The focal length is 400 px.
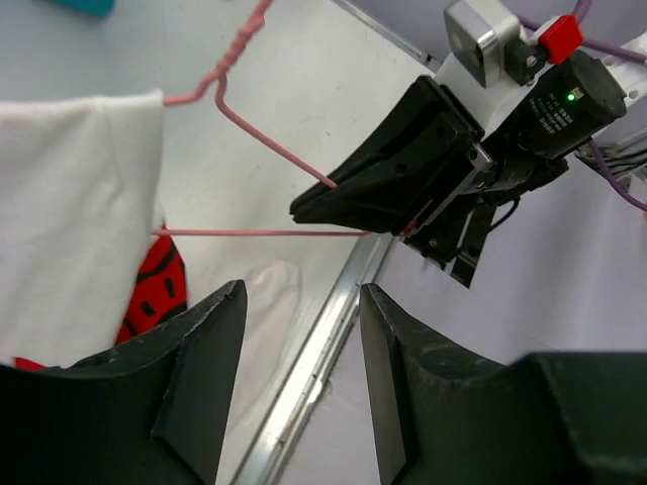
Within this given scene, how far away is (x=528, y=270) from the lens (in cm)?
58.3

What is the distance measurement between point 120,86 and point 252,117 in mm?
160

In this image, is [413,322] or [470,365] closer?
[470,365]

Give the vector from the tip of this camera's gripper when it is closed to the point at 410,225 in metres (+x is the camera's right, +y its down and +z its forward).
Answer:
(0.077, -0.032, 0.151)

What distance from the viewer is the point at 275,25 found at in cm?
58.1

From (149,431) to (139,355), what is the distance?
1.7 cm

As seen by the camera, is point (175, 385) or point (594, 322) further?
point (594, 322)

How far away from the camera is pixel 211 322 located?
10.6cm

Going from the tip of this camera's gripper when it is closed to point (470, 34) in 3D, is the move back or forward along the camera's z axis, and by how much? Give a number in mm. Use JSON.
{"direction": "forward", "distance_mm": 66}

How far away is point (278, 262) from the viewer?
46.4cm

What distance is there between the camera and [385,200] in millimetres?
279

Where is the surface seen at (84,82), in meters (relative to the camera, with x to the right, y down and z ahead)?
(-0.273, -0.193, 0.462)

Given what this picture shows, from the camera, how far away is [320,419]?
0.421 m

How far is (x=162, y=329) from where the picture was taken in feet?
0.320

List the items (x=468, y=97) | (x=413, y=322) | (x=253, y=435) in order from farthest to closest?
(x=253, y=435)
(x=468, y=97)
(x=413, y=322)

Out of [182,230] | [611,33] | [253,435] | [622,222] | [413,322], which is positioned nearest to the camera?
[413,322]

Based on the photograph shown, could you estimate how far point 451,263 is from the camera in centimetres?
54.3

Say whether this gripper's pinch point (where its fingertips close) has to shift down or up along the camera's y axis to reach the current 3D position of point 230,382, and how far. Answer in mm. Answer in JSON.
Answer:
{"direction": "down", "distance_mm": 28}

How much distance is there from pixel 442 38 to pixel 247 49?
13.37 inches

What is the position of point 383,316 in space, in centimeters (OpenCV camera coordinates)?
(1.8, 1.9, 10.6)

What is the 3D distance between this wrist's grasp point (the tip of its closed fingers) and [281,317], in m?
0.304

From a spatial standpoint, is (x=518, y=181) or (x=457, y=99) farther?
(x=518, y=181)

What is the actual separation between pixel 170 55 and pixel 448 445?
57.0cm

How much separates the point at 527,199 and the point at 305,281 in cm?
40.1

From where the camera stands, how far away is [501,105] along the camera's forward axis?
0.797 feet

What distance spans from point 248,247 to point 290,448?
22.0 centimetres

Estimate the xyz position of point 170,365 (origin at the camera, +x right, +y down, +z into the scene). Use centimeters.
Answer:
(-2.9, 2.3, 7.8)
